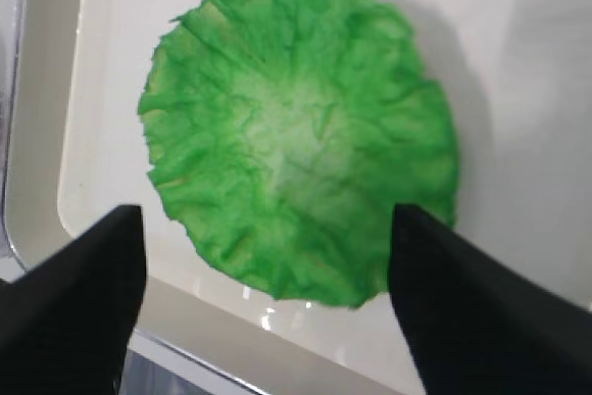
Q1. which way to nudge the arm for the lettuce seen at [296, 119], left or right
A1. right

